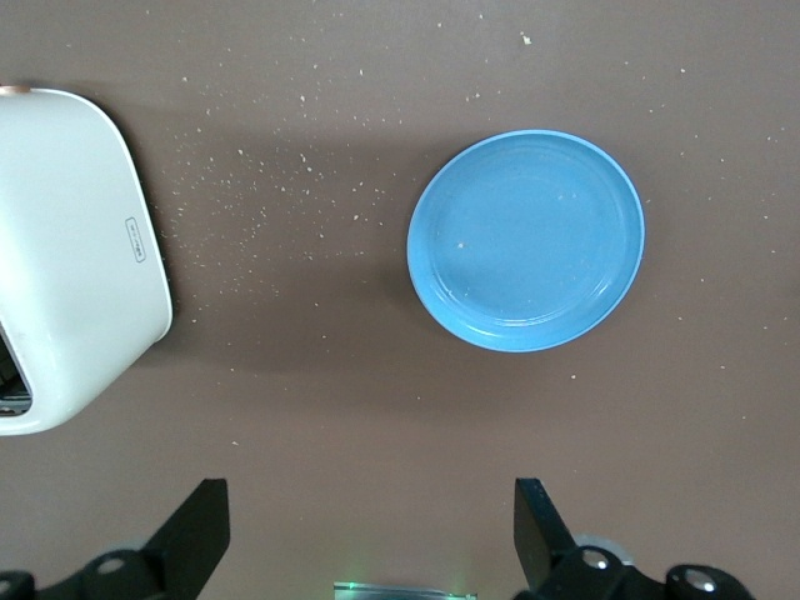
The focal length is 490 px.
Sideways adjustment for the white toaster? Roughly is fine.
9 in to the left, more or less.

Tell me whether the jaws would still fall short of the white toaster once pushed 10 in along their axis. Answer yes or no.
no

Say whether the blue plate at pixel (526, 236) is left of the gripper. Answer yes or no.
no

Question for the scene: gripper goes 5 in ahead in its facing direction — is the blue plate still beyond it? Answer yes or no.
yes

